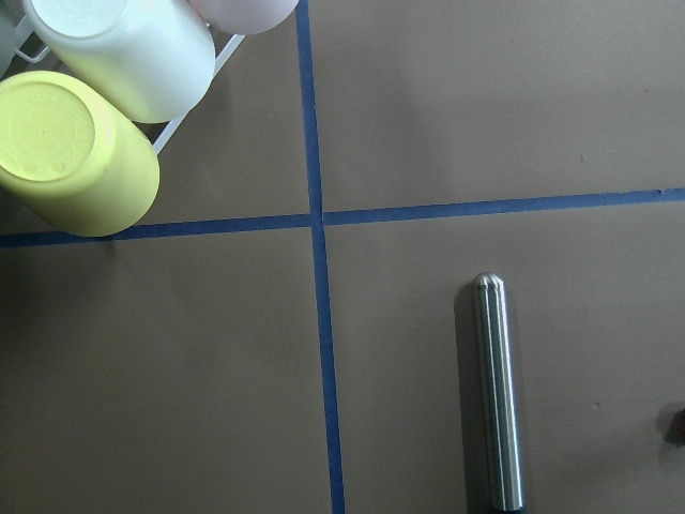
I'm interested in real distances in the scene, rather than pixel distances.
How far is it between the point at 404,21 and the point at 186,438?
1.157 feet

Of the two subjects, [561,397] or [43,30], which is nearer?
[43,30]

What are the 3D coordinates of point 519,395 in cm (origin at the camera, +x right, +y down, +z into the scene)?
(13.6, 10.4, 38.3)

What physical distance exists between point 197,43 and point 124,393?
0.26 meters

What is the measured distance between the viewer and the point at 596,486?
38.6cm

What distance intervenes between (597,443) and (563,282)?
5.08 inches

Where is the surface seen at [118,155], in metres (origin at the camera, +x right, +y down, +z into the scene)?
(-0.105, -0.048, 0.232)

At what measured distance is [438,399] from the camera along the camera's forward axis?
38.0 cm

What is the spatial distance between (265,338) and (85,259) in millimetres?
146

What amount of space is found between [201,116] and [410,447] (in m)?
0.29

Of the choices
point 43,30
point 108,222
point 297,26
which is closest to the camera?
point 43,30

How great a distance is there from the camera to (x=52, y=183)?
0.21 metres

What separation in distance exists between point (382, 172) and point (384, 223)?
0.124 feet

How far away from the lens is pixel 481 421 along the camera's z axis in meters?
0.38

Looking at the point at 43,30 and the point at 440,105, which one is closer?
the point at 43,30

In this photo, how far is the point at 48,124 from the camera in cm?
21.5

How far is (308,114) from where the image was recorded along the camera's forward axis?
37.2cm

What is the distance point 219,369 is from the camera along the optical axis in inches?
14.74

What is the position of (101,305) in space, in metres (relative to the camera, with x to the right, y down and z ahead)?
(-0.180, 0.034, 0.370)

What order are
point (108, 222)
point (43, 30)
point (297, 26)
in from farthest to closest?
point (297, 26)
point (108, 222)
point (43, 30)

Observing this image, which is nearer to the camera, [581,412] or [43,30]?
[43,30]

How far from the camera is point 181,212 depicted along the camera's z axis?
371mm

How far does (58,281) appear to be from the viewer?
0.37m
